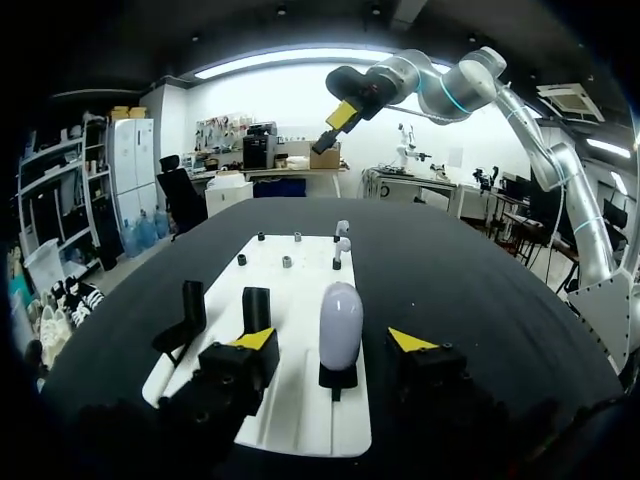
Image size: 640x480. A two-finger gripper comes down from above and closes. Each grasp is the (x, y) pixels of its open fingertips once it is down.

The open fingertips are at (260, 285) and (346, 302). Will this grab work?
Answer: No

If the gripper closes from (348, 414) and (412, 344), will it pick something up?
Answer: No

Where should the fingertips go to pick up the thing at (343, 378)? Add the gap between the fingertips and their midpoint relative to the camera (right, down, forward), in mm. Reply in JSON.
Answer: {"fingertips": [[299, 344], [378, 347]], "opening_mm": 46, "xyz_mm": [3, 54, 112]}

